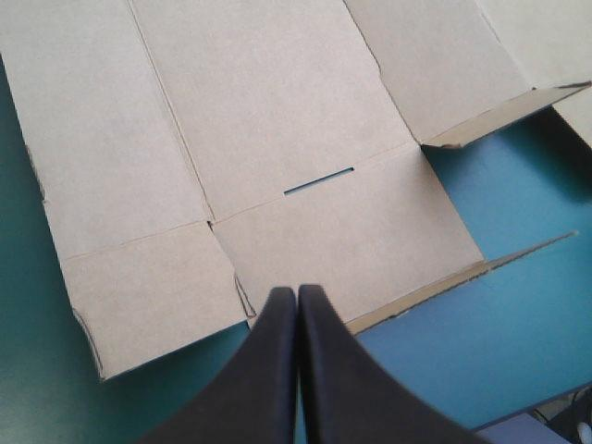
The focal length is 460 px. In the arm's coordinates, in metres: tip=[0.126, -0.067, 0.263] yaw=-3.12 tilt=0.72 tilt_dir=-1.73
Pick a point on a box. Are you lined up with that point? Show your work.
Box: pixel (268, 103)
Where the gripper would land if lowered vertically: (251, 346)
Offset right in the image ≈ 0.012 m
Offset up in the image ≈ 0.179 m
Image right, in the arm's axes = (cos(yaw), sin(yaw)) = (cos(-3.12), sin(-3.12)) = (-1.000, -0.022)
Image up, in the arm's axes = (-sin(yaw), cos(yaw)) = (0.022, -1.000)
Move = offset right × image right + offset up × image up = 0.012 × (-1.000, -0.022) + 0.179 × (0.022, -1.000) = (-0.008, -0.179) m
New position = tip + move = (0.126, -0.067) + (-0.008, -0.179) = (0.118, -0.246) m
Distance to move = √((-0.008)² + (-0.179)²) = 0.179 m
Lined up (within 0.02 m)? 0.179 ≥ 0.02, so no
